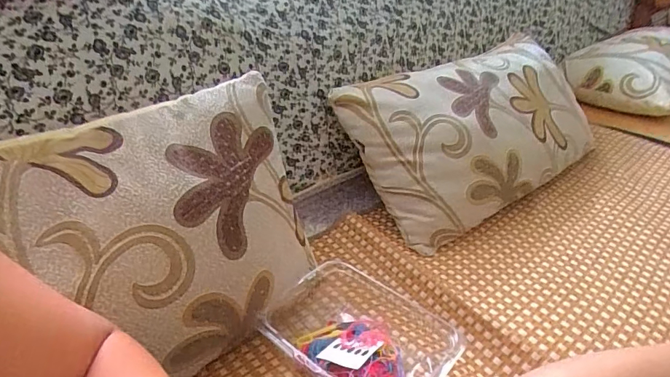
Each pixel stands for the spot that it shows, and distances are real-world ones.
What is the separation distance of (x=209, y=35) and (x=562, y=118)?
29.78 inches

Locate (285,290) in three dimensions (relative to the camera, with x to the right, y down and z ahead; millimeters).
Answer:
(-68, 139, 577)

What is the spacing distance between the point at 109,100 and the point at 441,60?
75.0 centimetres

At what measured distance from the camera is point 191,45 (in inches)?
24.91

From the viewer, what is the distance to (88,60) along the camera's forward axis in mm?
555

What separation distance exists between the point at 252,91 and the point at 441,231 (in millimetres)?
401

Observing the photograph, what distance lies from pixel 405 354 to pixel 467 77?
58.5 cm

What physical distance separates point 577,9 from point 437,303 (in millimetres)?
1280

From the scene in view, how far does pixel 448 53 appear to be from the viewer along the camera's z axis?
3.369ft

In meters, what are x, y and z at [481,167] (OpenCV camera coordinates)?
(0.266, -0.039, 0.768)

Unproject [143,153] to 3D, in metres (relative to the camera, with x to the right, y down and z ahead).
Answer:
(-0.225, -0.041, 0.494)

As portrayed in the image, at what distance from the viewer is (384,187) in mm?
753

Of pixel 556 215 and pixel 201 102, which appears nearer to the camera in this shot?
pixel 201 102

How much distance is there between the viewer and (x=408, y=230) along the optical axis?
2.447ft

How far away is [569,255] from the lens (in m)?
0.73

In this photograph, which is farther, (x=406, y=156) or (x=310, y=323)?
(x=406, y=156)

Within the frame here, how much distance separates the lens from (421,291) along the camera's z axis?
2.191 ft

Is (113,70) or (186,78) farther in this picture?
(186,78)

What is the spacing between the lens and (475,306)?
0.63m

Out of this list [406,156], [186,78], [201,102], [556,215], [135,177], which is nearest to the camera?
[135,177]

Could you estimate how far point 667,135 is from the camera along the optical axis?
1155 mm

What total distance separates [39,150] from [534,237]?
766mm

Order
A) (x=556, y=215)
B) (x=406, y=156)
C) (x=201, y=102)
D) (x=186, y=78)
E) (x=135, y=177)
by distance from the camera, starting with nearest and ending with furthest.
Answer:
(x=135, y=177) → (x=201, y=102) → (x=186, y=78) → (x=406, y=156) → (x=556, y=215)
